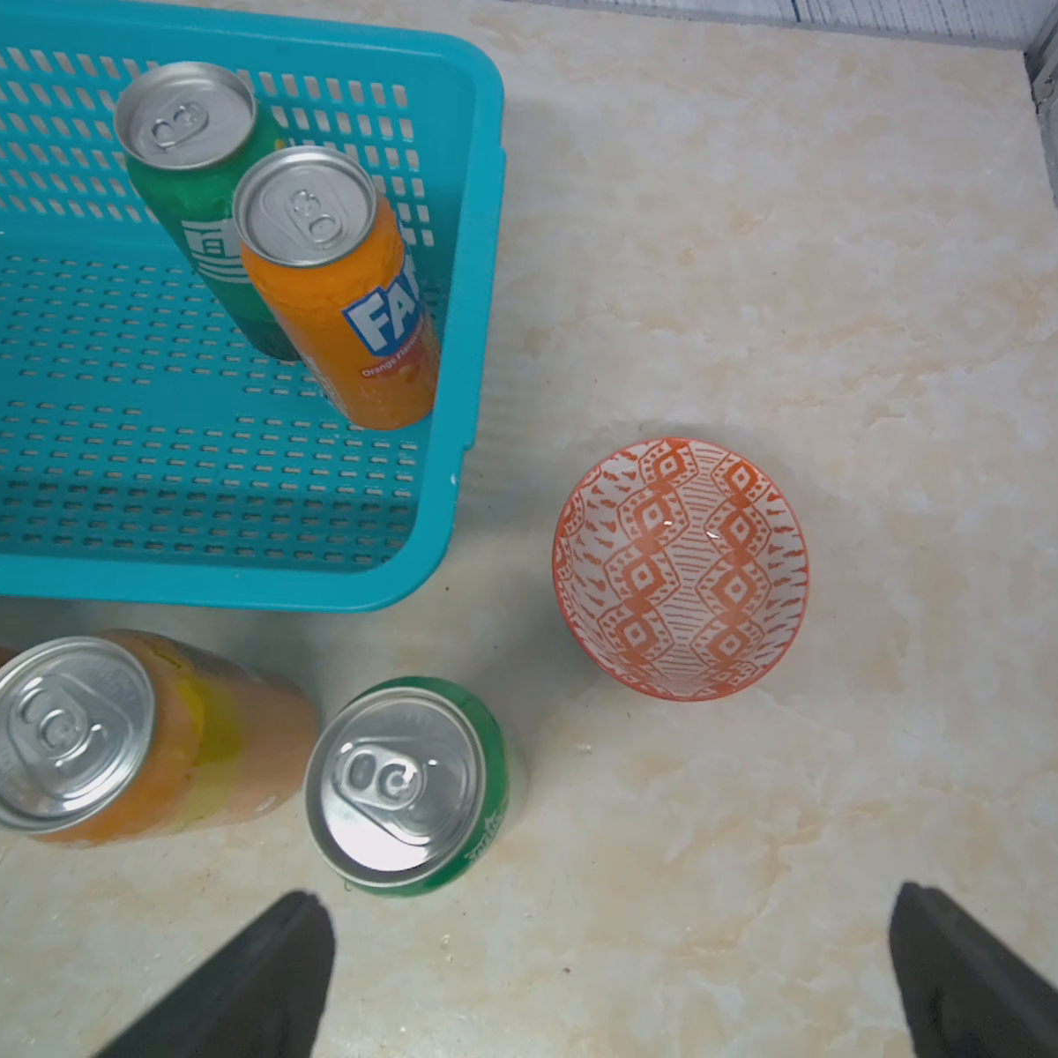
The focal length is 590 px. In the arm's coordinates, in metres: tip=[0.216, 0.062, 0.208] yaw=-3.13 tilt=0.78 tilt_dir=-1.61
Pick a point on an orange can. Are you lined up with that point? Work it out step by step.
Orange can: at (339, 284)
Where the gripper would land, going straight down: (598, 814)
Gap right in the picture: about -0.107 m
Gap up in the picture: about 0.186 m
Picture right, in the arm's axes = (cos(yaw), sin(yaw)) = (cos(-3.13), sin(-3.13)) = (-1.000, -0.012)
Picture up, in the arm's axes = (-sin(yaw), cos(yaw)) = (0.012, -1.000)
Move = gap right * picture right + gap up * picture up = -0.107 * (-1.000, -0.012) + 0.186 * (0.012, -1.000) = (0.109, -0.185) m
Goal = tip + move = (0.216, 0.062) + (0.109, -0.185) = (0.325, -0.123) m
Length of the move = sqrt(0.109^2 + (-0.185)^2) = 0.215 m
Lined up (within 0.02 m)? 0.215 >= 0.02, so no
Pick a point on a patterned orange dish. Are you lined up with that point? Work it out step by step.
Patterned orange dish: at (681, 567)
Where the gripper would land, going straight down: (598, 814)
Gap right in the picture: about 0.041 m
Gap up in the picture: about 0.114 m
Picture right, in the arm's axes = (cos(yaw), sin(yaw)) = (cos(-3.13), sin(-3.13)) = (-1.000, -0.012)
Picture up, in the arm's axes = (-sin(yaw), cos(yaw)) = (0.012, -1.000)
Move = gap right * picture right + gap up * picture up = 0.041 * (-1.000, -0.012) + 0.114 * (0.012, -1.000) = (-0.040, -0.114) m
Goal = tip + move = (0.216, 0.062) + (-0.040, -0.114) = (0.176, -0.052) m
Length of the move = sqrt((-0.040)^2 + (-0.114)^2) = 0.121 m
Lined up (within 0.02 m)? 0.121 >= 0.02, so no
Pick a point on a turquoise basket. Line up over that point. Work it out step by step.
Turquoise basket: at (9, 458)
Where the gripper would land, going straight down: (598, 814)
Gap right in the picture: about -0.316 m
Gap up in the picture: about 0.164 m
Picture right, in the arm's axes = (cos(yaw), sin(yaw)) = (cos(-3.13), sin(-3.13)) = (-1.000, -0.012)
Picture up, in the arm's axes = (-sin(yaw), cos(yaw)) = (0.012, -1.000)
Move = gap right * picture right + gap up * picture up = -0.316 * (-1.000, -0.012) + 0.164 * (0.012, -1.000) = (0.318, -0.160) m
Goal = tip + move = (0.216, 0.062) + (0.318, -0.160) = (0.534, -0.098) m
Length of the move = sqrt(0.318^2 + (-0.160)^2) = 0.356 m
Lined up to begin with (within 0.02 m)? 0.356 >= 0.02, so no
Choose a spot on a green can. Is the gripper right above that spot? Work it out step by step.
Green can: at (199, 183)
Where the gripper would land, going straight down: (598, 814)
Gap right in the picture: about -0.165 m
Gap up in the picture: about 0.226 m
Picture right, in the arm's axes = (cos(yaw), sin(yaw)) = (cos(-3.13), sin(-3.13)) = (-1.000, -0.012)
Picture up, in the arm's axes = (-sin(yaw), cos(yaw)) = (0.012, -1.000)
Move = gap right * picture right + gap up * picture up = -0.165 * (-1.000, -0.012) + 0.226 * (0.012, -1.000) = (0.168, -0.224) m
Goal = tip + move = (0.216, 0.062) + (0.168, -0.224) = (0.384, -0.162) m
Length of the move = sqrt(0.168^2 + (-0.224)^2) = 0.280 m
Lined up (within 0.02 m)? 0.280 >= 0.02, so no
